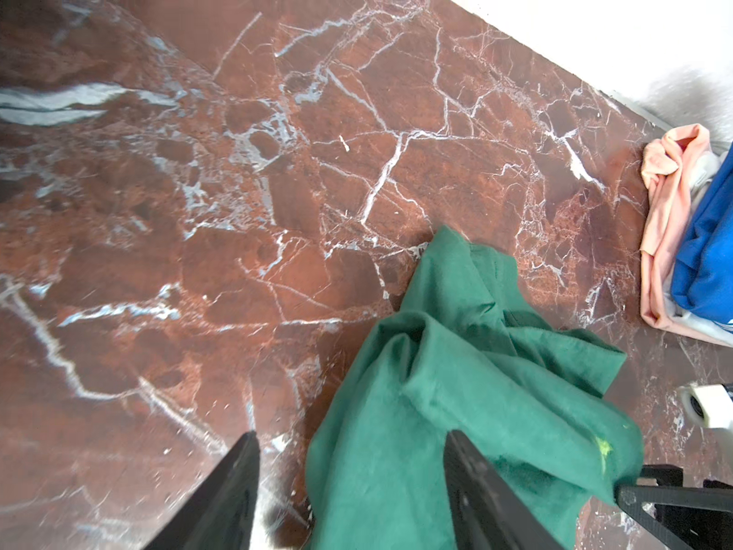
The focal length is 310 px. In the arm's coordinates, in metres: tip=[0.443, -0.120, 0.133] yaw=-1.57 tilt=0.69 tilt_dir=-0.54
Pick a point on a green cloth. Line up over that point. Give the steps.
Green cloth: at (466, 363)
Where the gripper would land: (277, 375)
Gap right in the picture ≈ 0.091 m
Gap up in the picture ≈ 0.012 m
Picture right, in the arm's axes = (cos(yaw), sin(yaw)) = (cos(-1.57), sin(-1.57)) = (0.001, -1.000)
Picture up, in the arm's axes = (-sin(yaw), cos(yaw)) = (1.000, 0.001)
Move = gap right × picture right + gap up × picture up = 0.091 × (0.001, -1.000) + 0.012 × (1.000, 0.001) = (0.012, -0.091) m
Target = tip + move = (0.443, -0.120) + (0.012, -0.091) = (0.455, -0.211) m
Length of the move = √(0.012² + (-0.091)²) = 0.092 m
Already lined up (within 0.02 m)? 0.092 ≥ 0.02, so no
